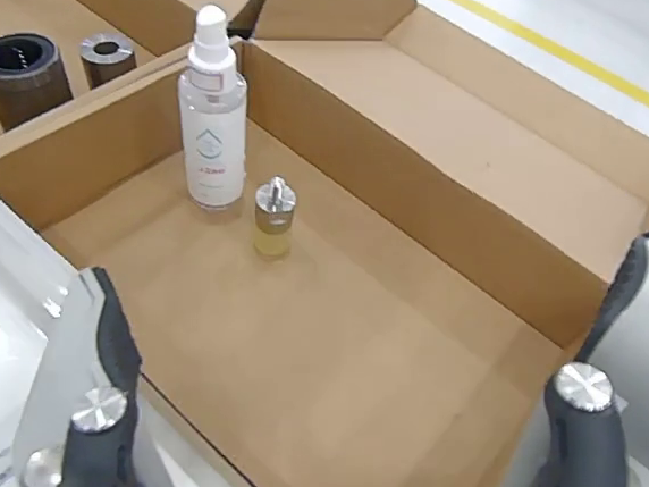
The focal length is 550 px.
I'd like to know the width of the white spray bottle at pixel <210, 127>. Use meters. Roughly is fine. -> Best guess: 0.04 meters.
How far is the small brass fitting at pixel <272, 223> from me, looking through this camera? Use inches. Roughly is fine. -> Close to 14 inches.
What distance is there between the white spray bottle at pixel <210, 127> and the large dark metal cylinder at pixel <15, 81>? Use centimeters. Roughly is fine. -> Best guess: 13 centimeters.
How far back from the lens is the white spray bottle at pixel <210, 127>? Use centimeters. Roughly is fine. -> Somewhere near 33 centimeters.
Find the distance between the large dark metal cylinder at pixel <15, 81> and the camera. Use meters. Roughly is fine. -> I'd say 0.34 meters.
